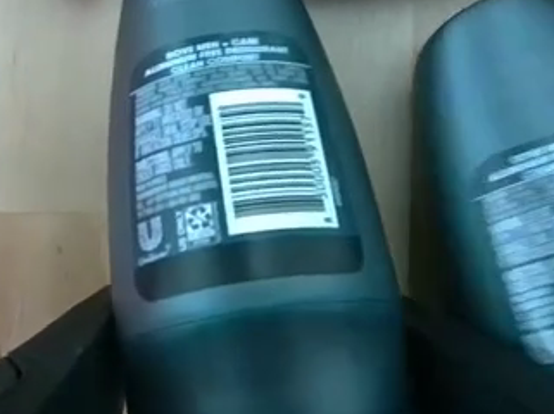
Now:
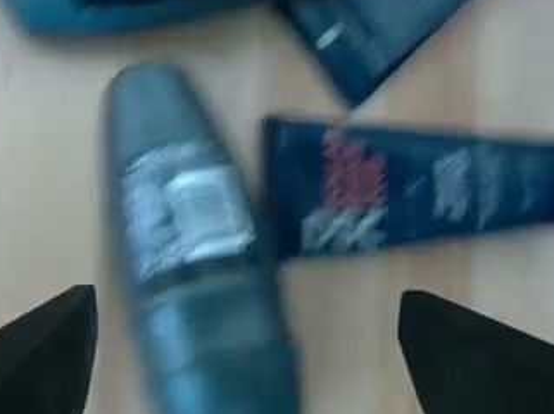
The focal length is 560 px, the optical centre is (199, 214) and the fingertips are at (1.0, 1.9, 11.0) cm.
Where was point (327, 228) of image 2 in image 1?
out of view
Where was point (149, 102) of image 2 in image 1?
[512, 61]
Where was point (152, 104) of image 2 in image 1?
[519, 63]
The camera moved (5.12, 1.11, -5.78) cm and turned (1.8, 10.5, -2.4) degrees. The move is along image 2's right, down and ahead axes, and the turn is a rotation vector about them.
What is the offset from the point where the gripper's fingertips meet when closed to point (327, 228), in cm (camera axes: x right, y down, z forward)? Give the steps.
Same point in image 1: out of view, so can't triangulate
Estimated depth: about 16.9 cm
Right of the camera = (x - centre x) * depth / focal length = (327 - 199) * 16.9 / 560 = 3.9 cm
Down from the camera = (y - centre y) * depth / focal length = (228 - 214) * 16.9 / 560 = 0.4 cm
Offset = (right, down, depth) - fingertips = (3.9, 0.4, 16.9) - (1.0, 1.9, 11.0) = (2.9, -1.5, 5.9) cm
Would closing now pinch that exact spot? no
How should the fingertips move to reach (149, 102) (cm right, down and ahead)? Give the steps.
Same point in image 1: (512, 61)
Lens distortion: small
Corrected for the turn = (512, 61) rotated by (-1.8, -10.5, 2.4) degrees = (392, 101)
Shift in x = 392 - 149 = 243 px
Pixels from centre = 392 - 199 = 193 px
Depth = (focal length * move right - pixels from centre * move ahead) / shift = (560 * 5.12 - 193 * (-5.78)) / 243 = (2867.2 - (-1115.54)) / 243 = 3982.74 / 243 = 16.4 cm
Right of the camera = (x - centre x) * depth / focal length = (149 - 199) * 16.4 / 560 = -1.5 cm
Down from the camera = (y - centre y) * depth / focal length = (102 - 214) * 16.4 / 560 = -3.3 cm
Offset = (right, down, depth) - fingertips = (-1.5, -3.3, 16.4) - (1.0, 1.9, 11.0) = (-2.5, -5.2, 5.4) cm
Would closing now pinch that exact spot? no
